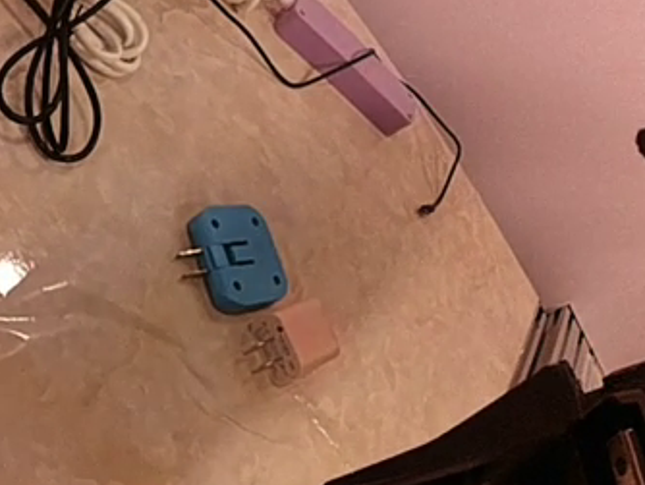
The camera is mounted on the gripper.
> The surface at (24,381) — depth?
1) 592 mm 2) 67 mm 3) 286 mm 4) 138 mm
3)
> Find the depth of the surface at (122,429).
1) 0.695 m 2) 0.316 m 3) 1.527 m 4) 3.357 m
2)
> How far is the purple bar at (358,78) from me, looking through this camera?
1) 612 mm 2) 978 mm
1)
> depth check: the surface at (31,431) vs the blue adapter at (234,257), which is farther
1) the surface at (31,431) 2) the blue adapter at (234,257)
2)
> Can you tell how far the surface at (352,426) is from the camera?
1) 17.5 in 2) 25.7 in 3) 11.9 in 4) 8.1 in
1)
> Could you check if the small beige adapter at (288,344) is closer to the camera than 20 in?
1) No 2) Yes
2)
